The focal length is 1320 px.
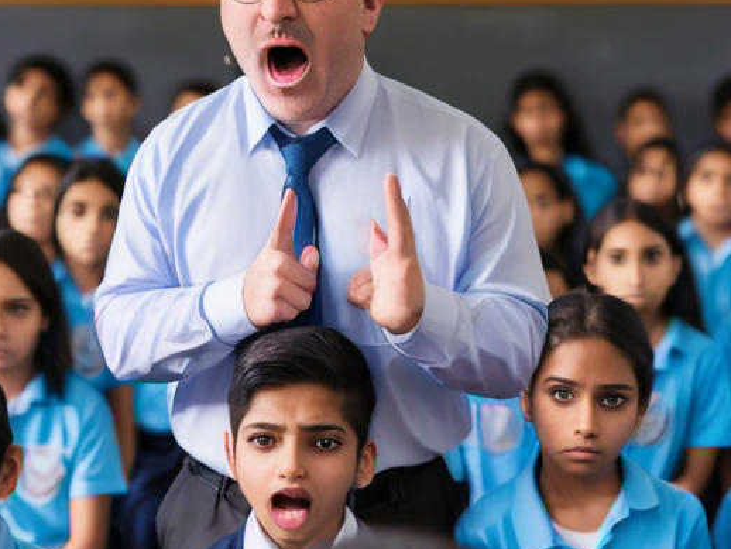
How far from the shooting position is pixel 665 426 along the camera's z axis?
2.77 meters

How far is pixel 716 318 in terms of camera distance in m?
3.72

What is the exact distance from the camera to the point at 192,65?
5766 mm

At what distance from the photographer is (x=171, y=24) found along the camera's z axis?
18.9ft

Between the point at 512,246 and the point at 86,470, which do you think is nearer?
the point at 512,246

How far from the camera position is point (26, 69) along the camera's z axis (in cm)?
516

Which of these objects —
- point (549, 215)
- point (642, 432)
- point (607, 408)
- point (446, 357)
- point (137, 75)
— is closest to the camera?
point (446, 357)

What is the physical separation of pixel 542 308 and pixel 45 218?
2040mm

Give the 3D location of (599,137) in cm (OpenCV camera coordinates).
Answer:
(103, -60, 590)

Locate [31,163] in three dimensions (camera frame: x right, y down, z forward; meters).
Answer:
(-0.95, -0.32, 3.74)

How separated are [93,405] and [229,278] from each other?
0.88m

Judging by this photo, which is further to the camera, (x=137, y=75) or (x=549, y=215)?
(x=137, y=75)

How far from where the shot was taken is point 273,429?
180 cm

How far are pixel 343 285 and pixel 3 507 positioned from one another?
37.9 inches

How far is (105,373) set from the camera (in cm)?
304

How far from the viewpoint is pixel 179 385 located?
6.39 ft

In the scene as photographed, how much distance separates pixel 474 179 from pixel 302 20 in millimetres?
337

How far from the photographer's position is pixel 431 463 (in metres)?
1.97

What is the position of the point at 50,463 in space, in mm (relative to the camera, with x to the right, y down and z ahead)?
(-596, 357, 2464)

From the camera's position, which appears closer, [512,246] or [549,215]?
[512,246]

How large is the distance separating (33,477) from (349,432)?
896 millimetres

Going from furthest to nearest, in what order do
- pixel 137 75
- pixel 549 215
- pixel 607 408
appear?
1. pixel 137 75
2. pixel 549 215
3. pixel 607 408

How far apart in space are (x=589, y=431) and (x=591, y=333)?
173mm
